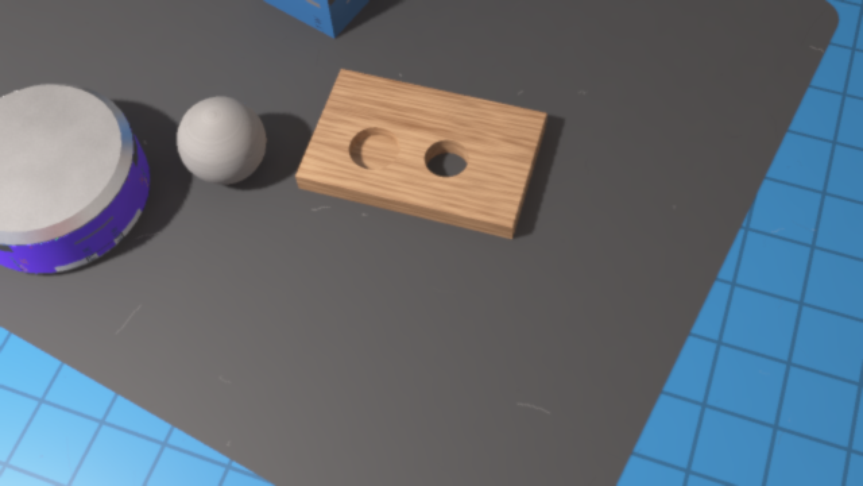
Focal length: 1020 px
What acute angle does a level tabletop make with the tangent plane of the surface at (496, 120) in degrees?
0

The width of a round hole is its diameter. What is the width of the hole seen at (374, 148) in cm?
2.4

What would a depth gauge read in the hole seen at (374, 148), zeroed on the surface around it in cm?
0.7

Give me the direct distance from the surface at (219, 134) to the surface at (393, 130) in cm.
8.1

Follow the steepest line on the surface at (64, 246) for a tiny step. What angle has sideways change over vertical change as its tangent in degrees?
0

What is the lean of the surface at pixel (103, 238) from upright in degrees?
0

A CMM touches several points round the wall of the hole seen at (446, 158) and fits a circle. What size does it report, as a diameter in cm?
2.1

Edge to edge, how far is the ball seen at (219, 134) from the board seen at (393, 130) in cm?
1.7

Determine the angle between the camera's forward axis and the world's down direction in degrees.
29

